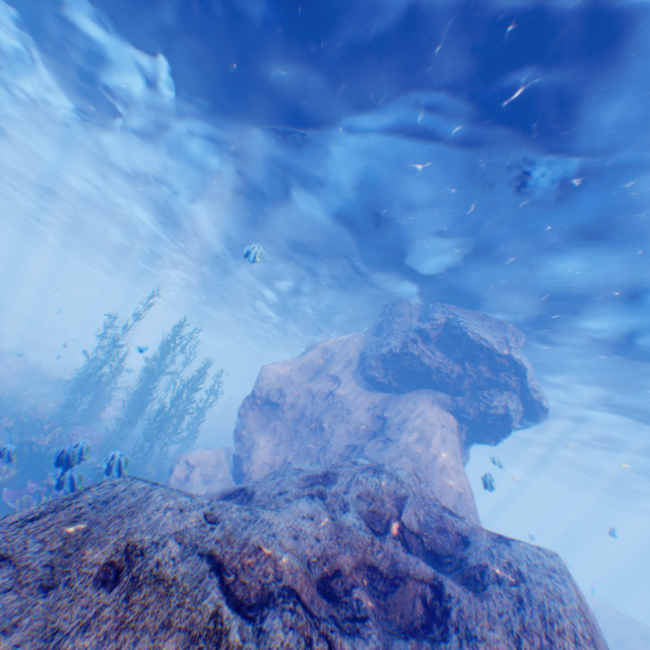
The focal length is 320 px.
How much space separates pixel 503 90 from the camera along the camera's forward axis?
627cm

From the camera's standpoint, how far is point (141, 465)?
13672mm

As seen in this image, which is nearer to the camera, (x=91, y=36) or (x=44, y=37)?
(x=91, y=36)

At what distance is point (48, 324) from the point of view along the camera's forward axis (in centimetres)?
5381

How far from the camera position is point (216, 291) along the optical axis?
94.9ft

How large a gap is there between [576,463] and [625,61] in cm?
3735

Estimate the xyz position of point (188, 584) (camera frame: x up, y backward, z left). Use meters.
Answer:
(-2.26, -2.83, 1.19)

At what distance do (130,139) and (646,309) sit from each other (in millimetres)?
19056

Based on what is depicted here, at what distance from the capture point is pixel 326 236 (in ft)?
44.1

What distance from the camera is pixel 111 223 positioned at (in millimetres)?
23766

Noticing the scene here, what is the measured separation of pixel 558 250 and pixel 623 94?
429 cm

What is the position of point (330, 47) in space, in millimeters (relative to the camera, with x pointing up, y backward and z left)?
(5843, -6836, -117)

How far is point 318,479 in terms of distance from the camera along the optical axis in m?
6.68

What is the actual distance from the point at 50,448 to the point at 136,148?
39.1ft

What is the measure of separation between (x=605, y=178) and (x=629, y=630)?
26.0 m

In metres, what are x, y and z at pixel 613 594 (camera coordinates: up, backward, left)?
(-57.97, -69.88, -62.12)

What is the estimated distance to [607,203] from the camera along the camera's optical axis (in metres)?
7.41

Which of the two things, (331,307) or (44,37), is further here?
(331,307)

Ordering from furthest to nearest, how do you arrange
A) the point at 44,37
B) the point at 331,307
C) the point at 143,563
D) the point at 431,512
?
the point at 331,307, the point at 44,37, the point at 431,512, the point at 143,563

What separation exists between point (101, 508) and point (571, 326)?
574 inches

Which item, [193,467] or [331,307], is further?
[331,307]

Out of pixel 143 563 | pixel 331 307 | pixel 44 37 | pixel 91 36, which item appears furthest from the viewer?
pixel 331 307

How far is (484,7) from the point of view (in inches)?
210
